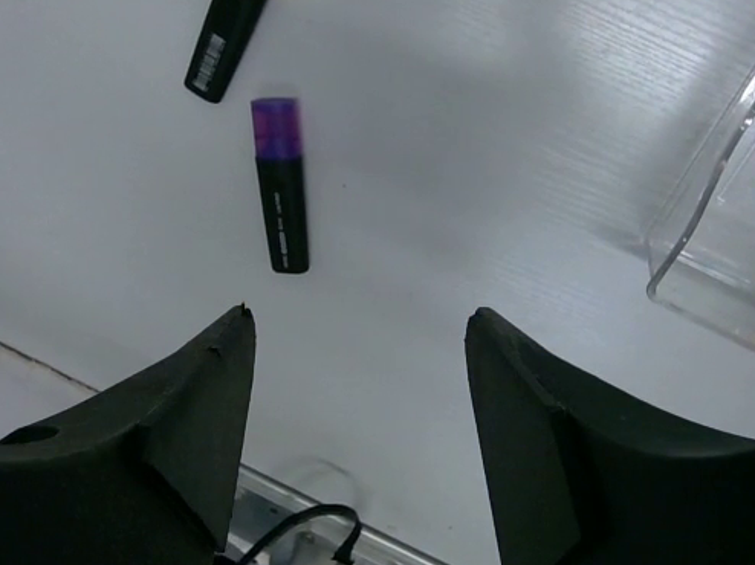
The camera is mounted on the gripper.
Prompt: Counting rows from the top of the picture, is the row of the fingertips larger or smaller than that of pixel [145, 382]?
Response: smaller

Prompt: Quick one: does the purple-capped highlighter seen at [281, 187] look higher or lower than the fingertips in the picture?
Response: higher

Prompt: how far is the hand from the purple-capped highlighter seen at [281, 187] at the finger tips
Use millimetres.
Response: 208 millimetres

